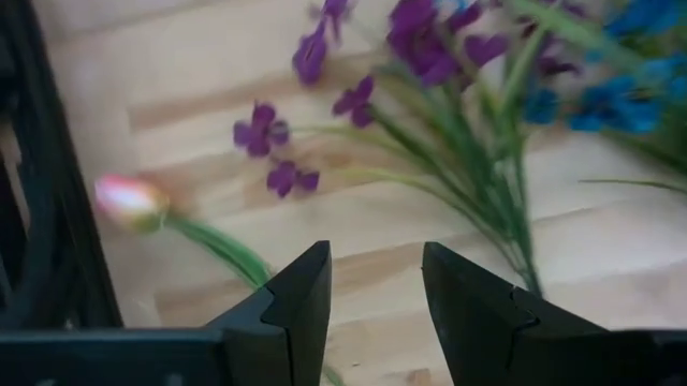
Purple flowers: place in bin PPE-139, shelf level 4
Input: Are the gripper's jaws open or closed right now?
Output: The gripper's jaws are open, with a gap between them.
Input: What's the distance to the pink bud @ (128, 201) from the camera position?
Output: That's 23.6 cm.
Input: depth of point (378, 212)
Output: I'd say 26.8 cm.
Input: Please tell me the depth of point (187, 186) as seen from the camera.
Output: Looks like 26.2 cm.
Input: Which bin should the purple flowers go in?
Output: Bin PPE-139
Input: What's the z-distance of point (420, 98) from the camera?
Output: Looks like 25.1 cm.
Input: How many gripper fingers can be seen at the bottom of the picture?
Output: Two
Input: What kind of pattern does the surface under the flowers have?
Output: Light and darker wood-like strips
